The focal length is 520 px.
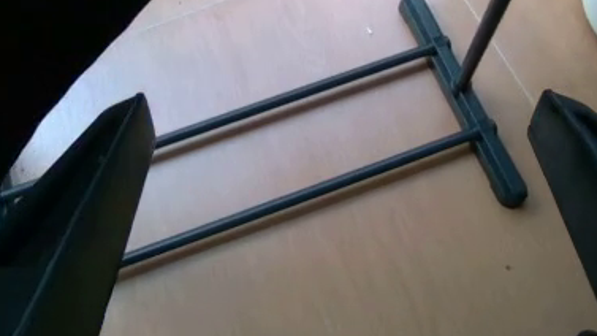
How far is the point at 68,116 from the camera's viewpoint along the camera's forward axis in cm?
84.3

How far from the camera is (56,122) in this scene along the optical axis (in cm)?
84.4

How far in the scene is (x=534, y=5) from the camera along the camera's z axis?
0.836 metres

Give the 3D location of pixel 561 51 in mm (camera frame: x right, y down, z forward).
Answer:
(426, -189, 807)

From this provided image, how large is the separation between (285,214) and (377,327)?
0.199 m

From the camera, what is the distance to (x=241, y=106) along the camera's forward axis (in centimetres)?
82.2

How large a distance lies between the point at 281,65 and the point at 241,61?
0.067m

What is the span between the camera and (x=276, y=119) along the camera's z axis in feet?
2.657

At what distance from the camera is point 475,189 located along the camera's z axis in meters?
0.744

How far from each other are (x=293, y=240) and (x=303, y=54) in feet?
1.009

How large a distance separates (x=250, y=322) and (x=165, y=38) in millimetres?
490

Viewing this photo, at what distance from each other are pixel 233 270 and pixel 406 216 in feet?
0.843

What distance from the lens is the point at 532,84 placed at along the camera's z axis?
2.602 feet

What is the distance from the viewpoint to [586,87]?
0.784 m

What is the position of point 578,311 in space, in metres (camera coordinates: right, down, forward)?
(0.369, 0.188, 0.676)

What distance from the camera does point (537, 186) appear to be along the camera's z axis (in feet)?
2.434

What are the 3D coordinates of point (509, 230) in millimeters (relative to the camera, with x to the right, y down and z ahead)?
(296, 87, 720)

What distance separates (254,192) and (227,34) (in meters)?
0.287
